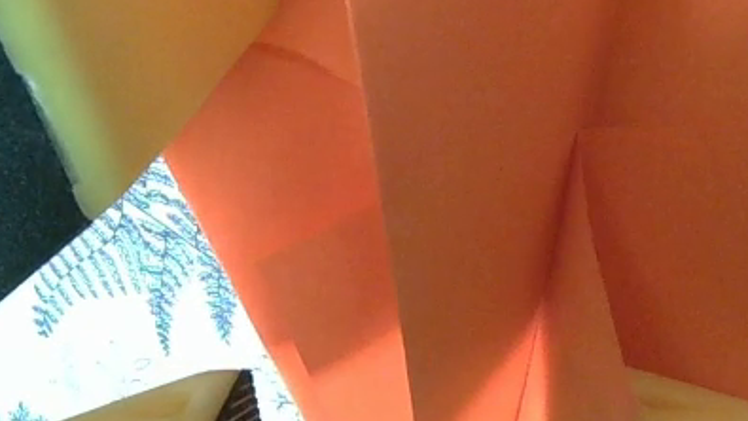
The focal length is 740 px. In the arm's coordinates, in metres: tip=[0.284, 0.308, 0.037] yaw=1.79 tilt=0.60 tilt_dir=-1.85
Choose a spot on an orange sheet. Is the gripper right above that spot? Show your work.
Orange sheet: pixel (627, 61)
Spot straight below the gripper: (423, 389)
Offset right in the image: about 0.021 m
Offset up in the image: about 0.041 m
Image right, in the arm's axes = (cos(yaw), sin(yaw)) = (cos(1.79), sin(1.79)) = (-0.217, 0.976)
Image up, in the arm's axes = (-sin(yaw), cos(yaw)) = (-0.976, -0.217)
Move = offset right * image right + offset up * image up = 0.021 * (-0.217, 0.976) + 0.041 * (-0.976, -0.217) = (-0.045, 0.012) m
Goal = tip + move = (0.284, 0.308) + (-0.045, 0.012) = (0.239, 0.320) m
Distance to move = sqrt((-0.045)^2 + 0.012^2) = 0.047 m
Lined up (within 0.02 m)? 0.047 >= 0.02, so no
